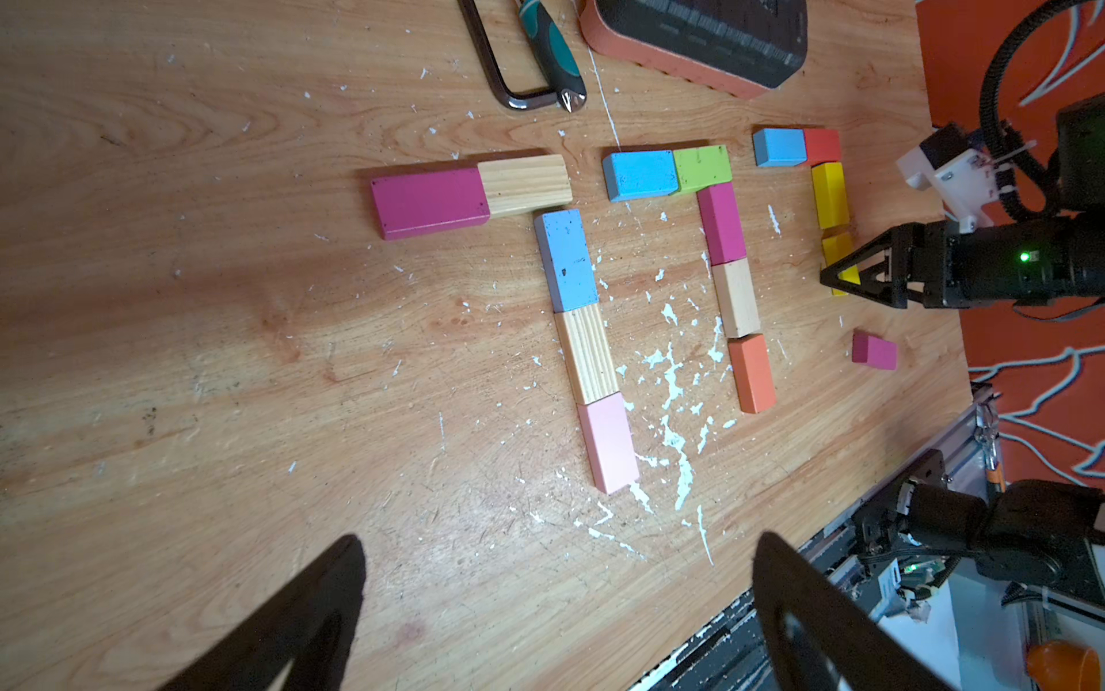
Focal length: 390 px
### is the blue block at (561, 240) over 2 centimetres wide
a. No
b. Yes
b. Yes

### I'd like the real length of the magenta block at (423, 202), please.
a. 8.5 centimetres
b. 5.9 centimetres
b. 5.9 centimetres

### Compare the yellow block at (830, 195) with the blue block at (561, 240): which one is closer to the camera?
a. the yellow block
b. the blue block
b. the blue block

### I'd like the distance from the camera to the magenta block at (423, 202).
a. 21.3 centimetres
b. 33.1 centimetres
a. 21.3 centimetres

